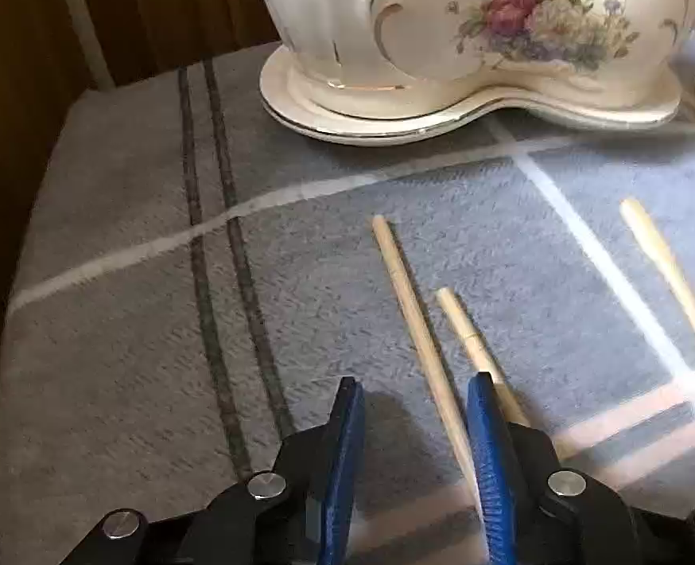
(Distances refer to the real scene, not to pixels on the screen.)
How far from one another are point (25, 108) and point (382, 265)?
12.28 inches

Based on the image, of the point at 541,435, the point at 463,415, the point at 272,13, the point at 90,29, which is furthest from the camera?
the point at 90,29

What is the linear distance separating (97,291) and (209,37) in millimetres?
309

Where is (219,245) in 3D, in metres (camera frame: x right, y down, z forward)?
(-0.045, -0.013, 0.166)

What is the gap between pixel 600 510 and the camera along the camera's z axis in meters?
0.063

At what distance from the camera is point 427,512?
4.38 inches

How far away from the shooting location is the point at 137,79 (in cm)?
40.8

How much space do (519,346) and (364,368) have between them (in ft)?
0.149

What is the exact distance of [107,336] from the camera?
0.488ft

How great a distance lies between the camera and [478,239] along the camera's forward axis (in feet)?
0.523

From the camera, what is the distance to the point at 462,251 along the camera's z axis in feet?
0.515

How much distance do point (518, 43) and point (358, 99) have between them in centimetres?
6.0

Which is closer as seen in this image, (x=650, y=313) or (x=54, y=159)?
(x=650, y=313)

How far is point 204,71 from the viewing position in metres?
0.235

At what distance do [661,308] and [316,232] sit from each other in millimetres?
120

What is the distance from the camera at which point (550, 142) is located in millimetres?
186

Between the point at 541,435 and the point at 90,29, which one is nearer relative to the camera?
the point at 541,435

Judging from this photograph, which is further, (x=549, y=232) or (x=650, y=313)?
(x=549, y=232)

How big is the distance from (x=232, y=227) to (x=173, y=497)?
93 millimetres

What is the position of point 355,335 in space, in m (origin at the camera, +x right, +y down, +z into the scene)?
(0.002, 0.015, 0.142)

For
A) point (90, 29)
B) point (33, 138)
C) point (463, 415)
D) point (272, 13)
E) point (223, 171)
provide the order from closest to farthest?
point (463, 415) < point (272, 13) < point (223, 171) < point (33, 138) < point (90, 29)

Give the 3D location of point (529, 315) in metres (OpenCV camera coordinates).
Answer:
(0.055, 0.010, 0.141)

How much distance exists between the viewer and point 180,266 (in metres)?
0.162
